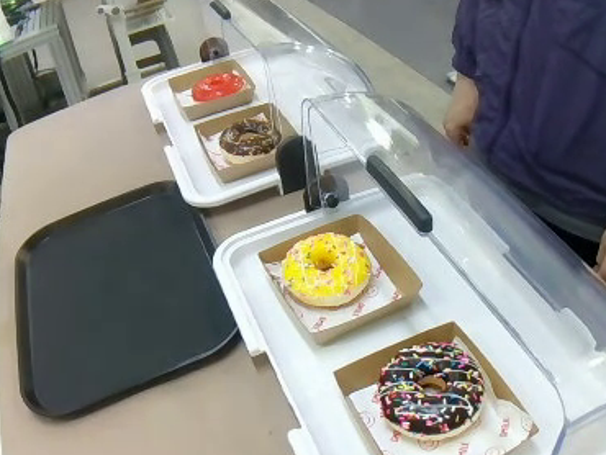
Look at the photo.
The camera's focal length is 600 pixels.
how far apart the surface at 205,215 and the surface at 536,349
Give it in inches.
18.9
What is the depth value of the surface at 467,241, in inches?
25.0
How far into the scene is the surface at 501,164, counting from the camera, in inches?
30.4
i need the depth for the surface at 239,113
Give it in inches.
38.1
The surface at 536,349 further away than the surface at 138,131?
No.
What's the straight distance from the surface at 138,131 over to the surface at 501,164, in inches?
25.2
